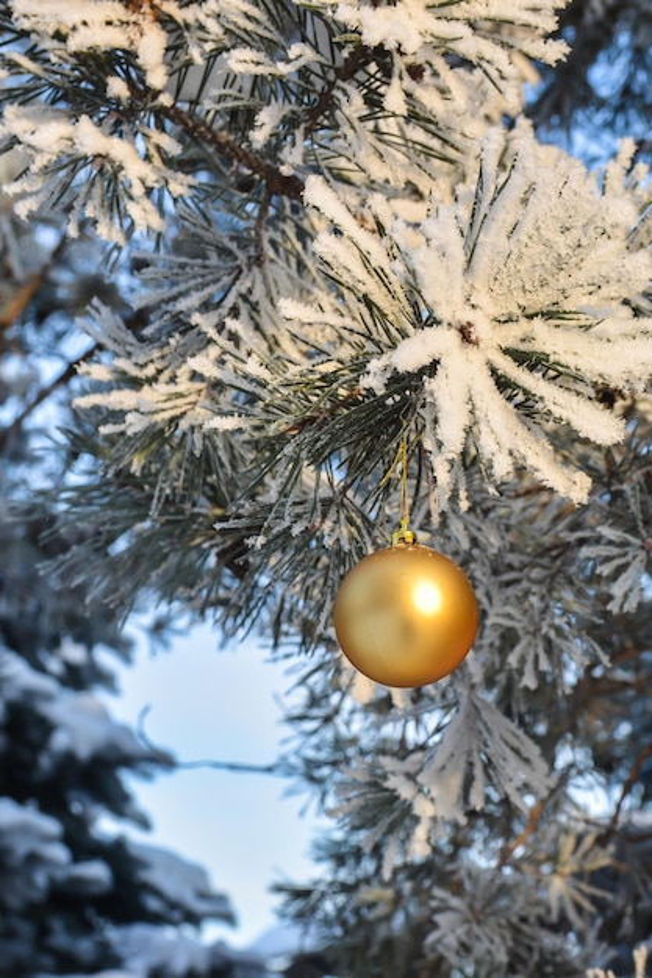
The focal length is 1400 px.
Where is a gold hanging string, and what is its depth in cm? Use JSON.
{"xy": [404, 497], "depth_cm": 57.9}
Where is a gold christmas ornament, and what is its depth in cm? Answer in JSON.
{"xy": [405, 614], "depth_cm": 55.9}
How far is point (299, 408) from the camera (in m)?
0.577
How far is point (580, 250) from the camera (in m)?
0.494
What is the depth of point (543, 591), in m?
0.764
